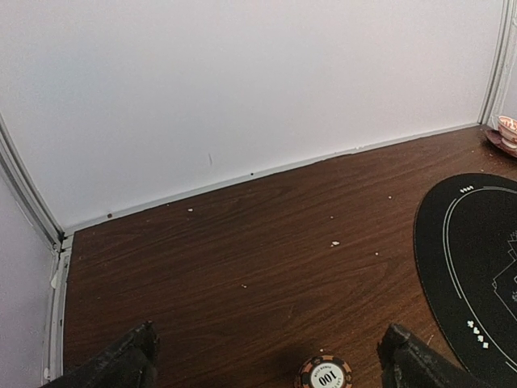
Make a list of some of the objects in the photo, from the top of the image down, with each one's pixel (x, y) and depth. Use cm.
- black poker mat: [465, 228]; 33.6 cm
- black poker chip: [326, 371]; 18.2 cm

